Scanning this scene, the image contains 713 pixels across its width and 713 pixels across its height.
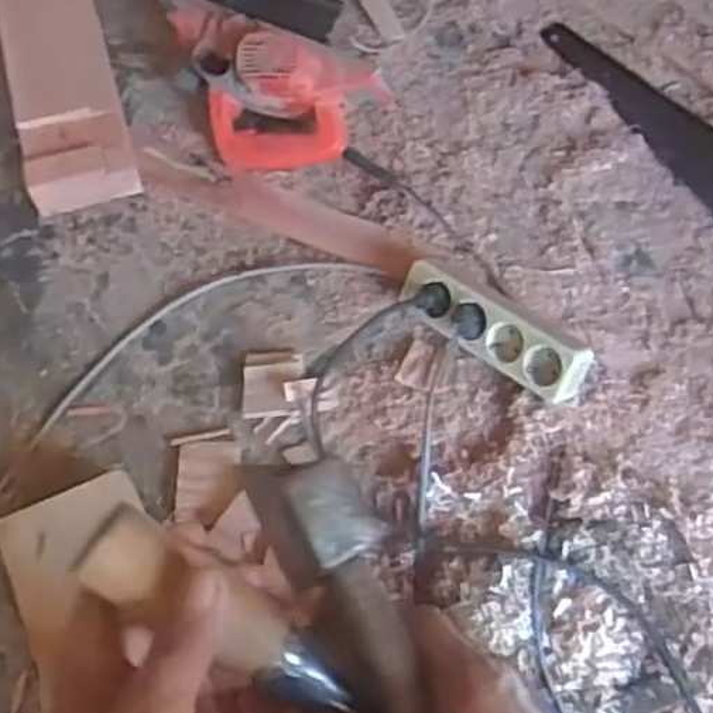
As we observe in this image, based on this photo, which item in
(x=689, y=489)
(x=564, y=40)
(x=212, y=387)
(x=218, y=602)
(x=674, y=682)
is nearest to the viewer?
(x=218, y=602)

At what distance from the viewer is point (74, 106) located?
1.01 metres

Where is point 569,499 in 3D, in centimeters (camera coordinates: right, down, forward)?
(19.3, 12.8, 78.3)

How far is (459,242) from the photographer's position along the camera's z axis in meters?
0.95

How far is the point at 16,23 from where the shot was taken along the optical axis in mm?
1061

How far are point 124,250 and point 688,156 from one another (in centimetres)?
65.4

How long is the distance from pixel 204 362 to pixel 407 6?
0.58m

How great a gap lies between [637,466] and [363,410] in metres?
0.27

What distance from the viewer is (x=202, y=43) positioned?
38.91 inches

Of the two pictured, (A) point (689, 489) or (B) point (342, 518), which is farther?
(A) point (689, 489)

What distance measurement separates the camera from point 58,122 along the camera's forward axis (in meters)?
0.99

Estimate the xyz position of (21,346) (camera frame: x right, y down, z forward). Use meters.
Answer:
(-0.337, -0.010, 0.916)

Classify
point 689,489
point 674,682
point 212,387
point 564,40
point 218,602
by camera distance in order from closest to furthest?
1. point 218,602
2. point 674,682
3. point 689,489
4. point 212,387
5. point 564,40

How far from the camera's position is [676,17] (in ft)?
3.62

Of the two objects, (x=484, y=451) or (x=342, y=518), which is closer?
(x=342, y=518)

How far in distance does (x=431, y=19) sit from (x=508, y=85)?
156 mm

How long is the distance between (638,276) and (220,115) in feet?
1.64

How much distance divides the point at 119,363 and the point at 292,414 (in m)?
0.19

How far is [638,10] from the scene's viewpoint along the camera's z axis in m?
1.12

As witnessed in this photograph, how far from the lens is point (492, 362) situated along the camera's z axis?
852 mm

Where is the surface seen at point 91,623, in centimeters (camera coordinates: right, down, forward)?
(-11.0, 11.1, 37.5)

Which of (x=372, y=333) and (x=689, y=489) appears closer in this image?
(x=689, y=489)

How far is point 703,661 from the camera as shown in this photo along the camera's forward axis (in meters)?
0.72
